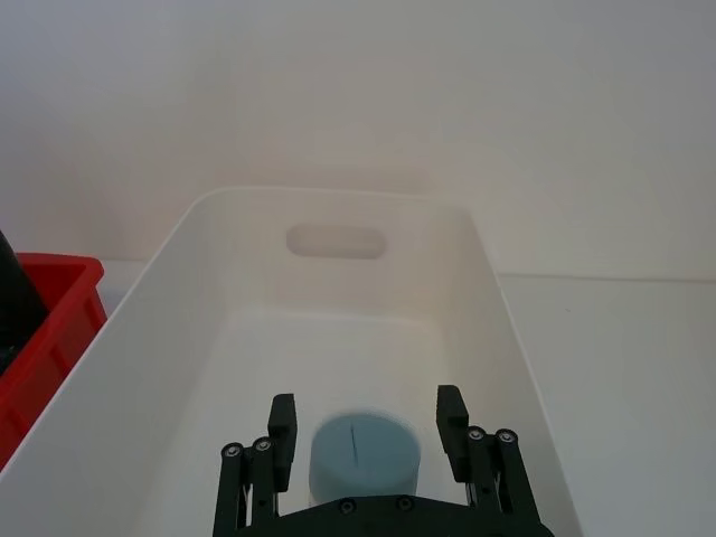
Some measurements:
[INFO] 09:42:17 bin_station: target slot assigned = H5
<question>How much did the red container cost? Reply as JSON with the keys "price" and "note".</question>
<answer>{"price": null, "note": "The price can't be told from the photo."}</answer>
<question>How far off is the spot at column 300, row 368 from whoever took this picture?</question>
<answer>33.2 centimetres</answer>
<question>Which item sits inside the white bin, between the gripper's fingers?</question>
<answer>A light blue, round object</answer>
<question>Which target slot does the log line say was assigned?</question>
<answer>The assigned target slot is H5.</answer>
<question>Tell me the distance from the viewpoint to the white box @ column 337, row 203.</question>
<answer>32.9 centimetres</answer>
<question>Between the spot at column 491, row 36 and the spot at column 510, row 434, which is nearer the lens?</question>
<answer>the spot at column 510, row 434</answer>
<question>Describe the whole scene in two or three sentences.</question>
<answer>A black two-fingered gripper reaches into a white plastic bin, with a pale blue rounded object between its fingers. The bin stands on a white surface in front of a plain pale wall. Part of a red container with something dark in it shows at the left edge.</answer>
